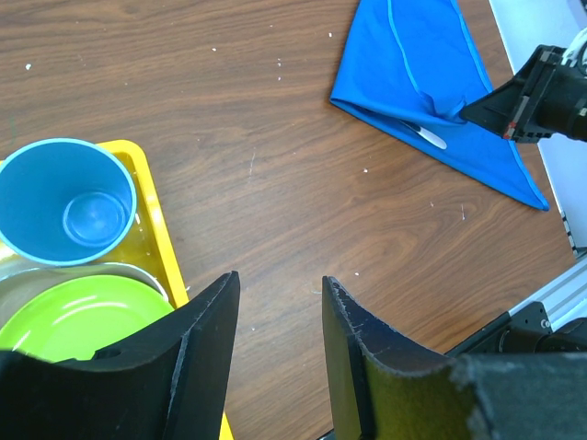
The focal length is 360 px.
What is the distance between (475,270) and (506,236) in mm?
92

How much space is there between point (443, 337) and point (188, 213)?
1.292ft

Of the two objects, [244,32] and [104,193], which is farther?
[244,32]

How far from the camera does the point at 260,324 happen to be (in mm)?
416

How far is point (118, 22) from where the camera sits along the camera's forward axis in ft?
1.295

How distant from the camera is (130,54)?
396 mm

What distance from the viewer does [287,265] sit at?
436mm

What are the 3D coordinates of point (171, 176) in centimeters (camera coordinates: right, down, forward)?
(-13.5, -4.8, 39.8)

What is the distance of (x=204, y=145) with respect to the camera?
0.415 metres

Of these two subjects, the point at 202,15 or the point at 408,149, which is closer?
the point at 202,15

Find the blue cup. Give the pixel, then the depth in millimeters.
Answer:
(63,202), 344 millimeters

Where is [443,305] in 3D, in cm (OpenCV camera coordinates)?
(21.9, 12.4, 51.8)

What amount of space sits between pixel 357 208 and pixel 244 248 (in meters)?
0.163

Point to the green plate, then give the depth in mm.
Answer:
(82, 317), 301 mm

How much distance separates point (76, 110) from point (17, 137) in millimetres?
59

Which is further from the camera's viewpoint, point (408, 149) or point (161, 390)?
point (408, 149)

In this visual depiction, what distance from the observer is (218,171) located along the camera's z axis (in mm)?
417

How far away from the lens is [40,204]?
0.297m

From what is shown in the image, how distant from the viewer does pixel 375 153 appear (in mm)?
501
